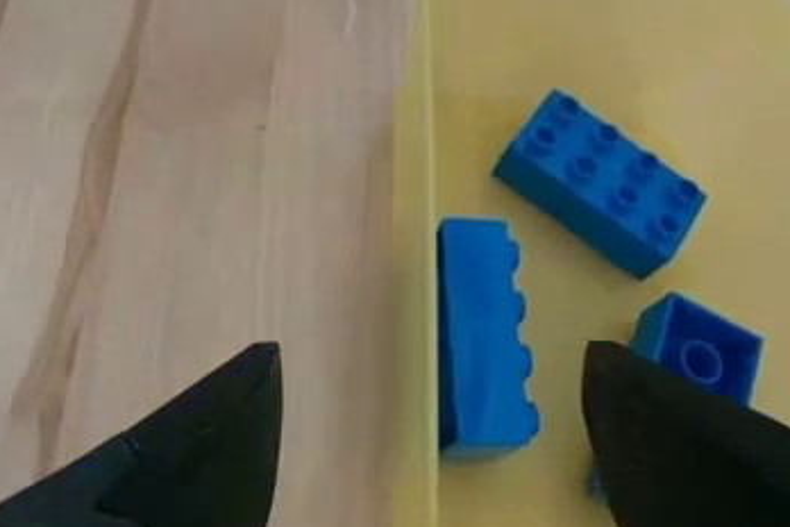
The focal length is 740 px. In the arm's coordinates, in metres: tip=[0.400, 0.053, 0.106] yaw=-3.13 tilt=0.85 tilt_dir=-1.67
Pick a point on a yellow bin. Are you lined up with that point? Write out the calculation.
Yellow bin: at (682, 48)
Spot straight below the gripper: (347, 489)
Error right in the picture ≈ 0.107 m
Error up in the picture ≈ 0.138 m
Picture right, in the arm's axes = (cos(yaw), sin(yaw)) = (cos(-3.13), sin(-3.13)) = (-1.000, -0.012)
Picture up, in the arm's axes = (-sin(yaw), cos(yaw)) = (0.012, -1.000)
Move = error right × picture right + error up × picture up = 0.107 × (-1.000, -0.012) + 0.138 × (0.012, -1.000) = (-0.105, -0.139) m
Target = tip + move = (0.400, 0.053) + (-0.105, -0.139) = (0.295, -0.086) m
Length of the move = √((-0.105)² + (-0.139)²) = 0.174 m
Lined up (within 0.02 m)? 0.174 ≥ 0.02, so no
